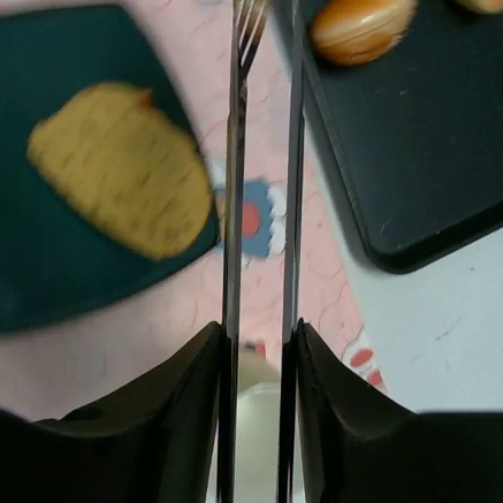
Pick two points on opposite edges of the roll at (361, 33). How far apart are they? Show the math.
Physical size ≈ 6.9 cm
Opposite edges: (310, 33), (404, 33)
Size in the image = 404 - 310 = 94 px
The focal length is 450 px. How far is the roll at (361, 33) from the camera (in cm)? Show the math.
Depth = focal length · physical size / size in the image = 450 · 6.9 / 94 = 33.0 cm
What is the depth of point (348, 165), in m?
0.370
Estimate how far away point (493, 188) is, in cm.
42.7
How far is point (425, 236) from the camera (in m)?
0.407
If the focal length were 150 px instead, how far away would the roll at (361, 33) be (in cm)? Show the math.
Depth = focal length · physical size / size in the image = 150 · 6.9 / 94 = 11.0 cm
